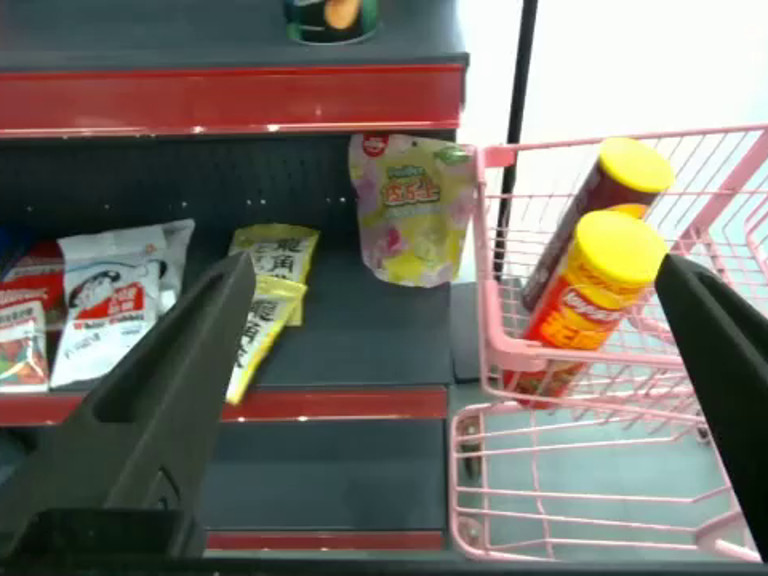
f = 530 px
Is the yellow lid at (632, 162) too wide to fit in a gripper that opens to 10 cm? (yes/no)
no

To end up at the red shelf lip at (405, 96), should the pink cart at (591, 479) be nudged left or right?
left

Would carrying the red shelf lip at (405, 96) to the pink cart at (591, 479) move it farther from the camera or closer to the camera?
farther

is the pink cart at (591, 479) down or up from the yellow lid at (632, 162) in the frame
down

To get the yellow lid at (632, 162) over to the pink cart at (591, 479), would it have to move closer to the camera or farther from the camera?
farther

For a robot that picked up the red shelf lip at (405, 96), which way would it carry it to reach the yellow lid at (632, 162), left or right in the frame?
right

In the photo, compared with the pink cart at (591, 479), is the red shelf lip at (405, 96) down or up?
up

